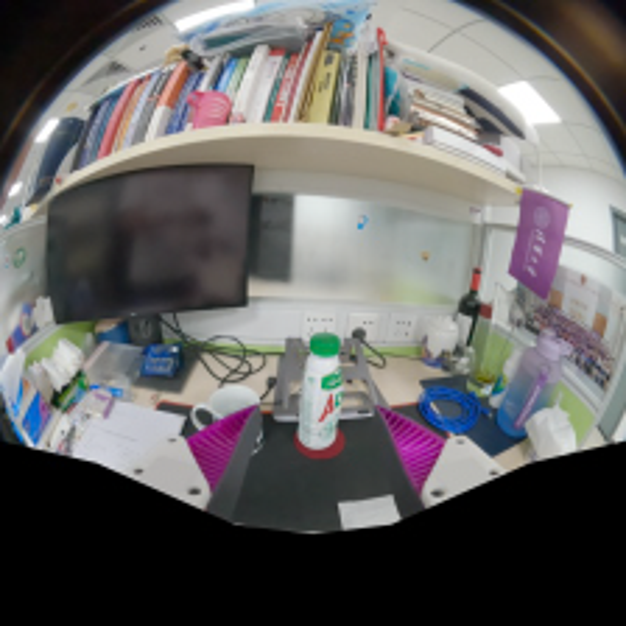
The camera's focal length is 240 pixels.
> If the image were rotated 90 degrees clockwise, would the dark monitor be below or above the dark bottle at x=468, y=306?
above
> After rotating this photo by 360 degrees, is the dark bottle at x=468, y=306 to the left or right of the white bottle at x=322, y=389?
right
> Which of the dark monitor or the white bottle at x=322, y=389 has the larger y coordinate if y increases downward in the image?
the white bottle
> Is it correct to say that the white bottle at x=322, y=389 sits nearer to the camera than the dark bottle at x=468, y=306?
yes
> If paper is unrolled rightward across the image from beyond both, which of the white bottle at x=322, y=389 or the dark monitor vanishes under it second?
the white bottle
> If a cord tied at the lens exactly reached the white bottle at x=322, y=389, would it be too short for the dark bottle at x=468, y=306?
yes
